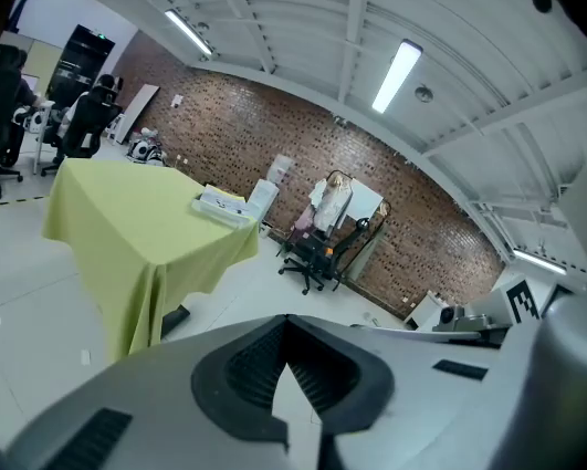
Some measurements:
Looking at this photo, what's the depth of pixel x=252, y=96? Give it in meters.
It's about 2.593 meters away.

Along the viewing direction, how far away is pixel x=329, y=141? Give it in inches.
It's roughly 103.2 inches from the lens.

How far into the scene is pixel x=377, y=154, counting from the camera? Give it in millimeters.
Roughly 2571 millimeters from the viewpoint.

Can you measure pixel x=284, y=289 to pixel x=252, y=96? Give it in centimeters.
Close to 340.7 centimeters.

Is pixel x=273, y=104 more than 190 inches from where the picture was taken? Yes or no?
No.

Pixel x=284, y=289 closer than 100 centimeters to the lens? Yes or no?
No.

